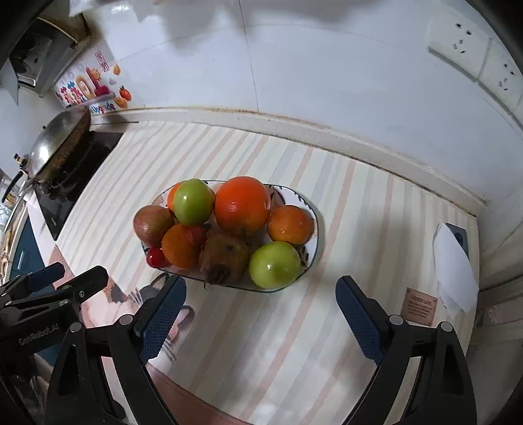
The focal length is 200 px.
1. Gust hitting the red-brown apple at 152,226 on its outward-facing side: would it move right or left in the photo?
right
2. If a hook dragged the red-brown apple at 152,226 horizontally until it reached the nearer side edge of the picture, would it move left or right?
left
